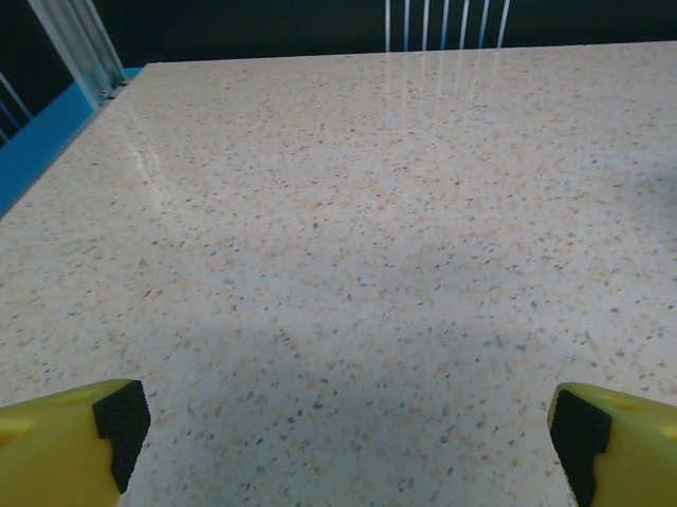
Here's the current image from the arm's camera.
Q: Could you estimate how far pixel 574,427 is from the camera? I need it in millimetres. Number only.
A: 84
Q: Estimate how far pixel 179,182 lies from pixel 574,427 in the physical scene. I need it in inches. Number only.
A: 10.9
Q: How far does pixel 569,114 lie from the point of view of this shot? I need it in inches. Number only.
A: 12.0
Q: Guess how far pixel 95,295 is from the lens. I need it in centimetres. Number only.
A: 22.8
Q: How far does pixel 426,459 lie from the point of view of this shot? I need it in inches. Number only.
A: 6.2
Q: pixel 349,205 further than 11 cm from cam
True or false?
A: true
